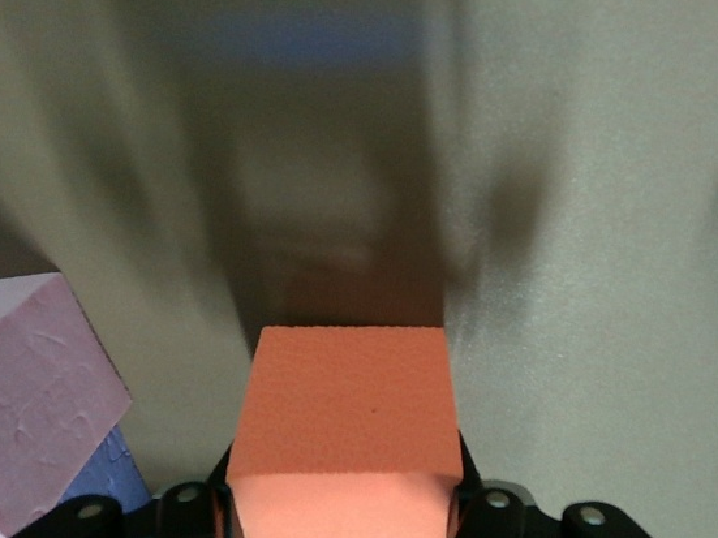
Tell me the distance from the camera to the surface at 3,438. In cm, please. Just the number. 15.2
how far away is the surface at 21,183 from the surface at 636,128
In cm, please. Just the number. 17.7
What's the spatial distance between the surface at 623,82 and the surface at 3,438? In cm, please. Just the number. 19.8
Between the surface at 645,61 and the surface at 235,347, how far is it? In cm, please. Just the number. 15.0
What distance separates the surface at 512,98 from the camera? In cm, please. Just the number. 12.7
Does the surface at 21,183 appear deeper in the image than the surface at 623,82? Yes
